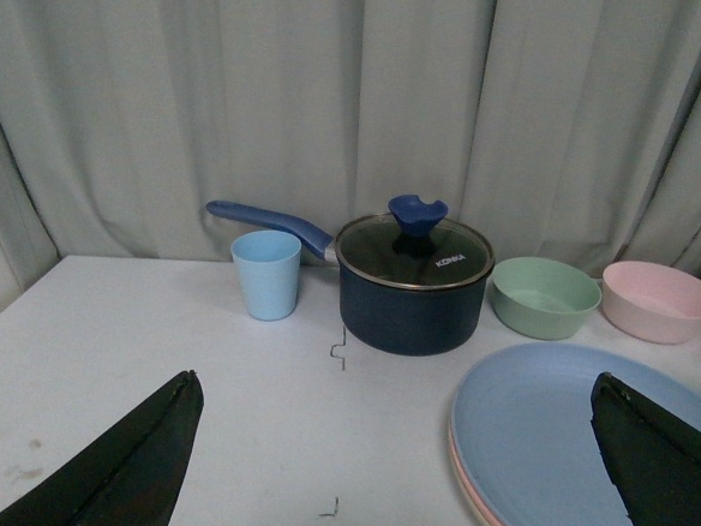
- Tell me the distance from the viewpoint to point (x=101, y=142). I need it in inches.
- 22.0 inches
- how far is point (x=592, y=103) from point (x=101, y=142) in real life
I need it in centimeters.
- 55.3 centimeters
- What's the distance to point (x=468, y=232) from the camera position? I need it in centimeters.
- 54.2 centimeters
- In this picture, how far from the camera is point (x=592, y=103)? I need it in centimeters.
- 51.6 centimeters
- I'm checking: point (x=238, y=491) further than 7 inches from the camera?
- yes
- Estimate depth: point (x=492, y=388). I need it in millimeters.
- 430 millimeters
